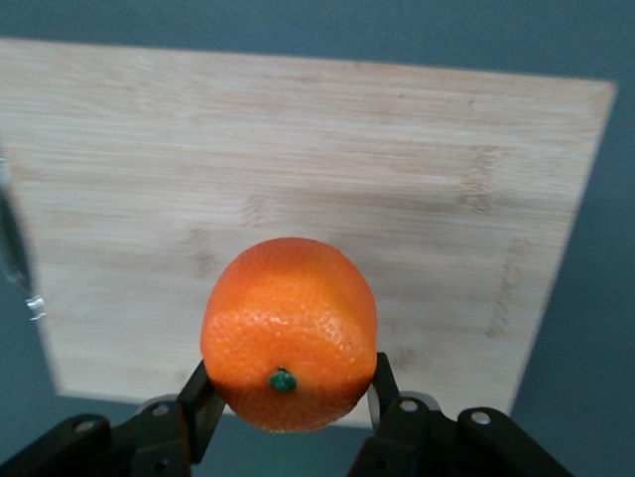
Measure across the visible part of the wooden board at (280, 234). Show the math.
True span ≈ 32.8 cm
Edge pixels: (19, 217), (561, 253)
Apparent span = sqrt((561 - 19)^2 + (253 - 217)^2) = 543 px
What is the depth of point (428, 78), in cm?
19.2
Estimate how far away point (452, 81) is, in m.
0.192
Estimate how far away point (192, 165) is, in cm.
21.6
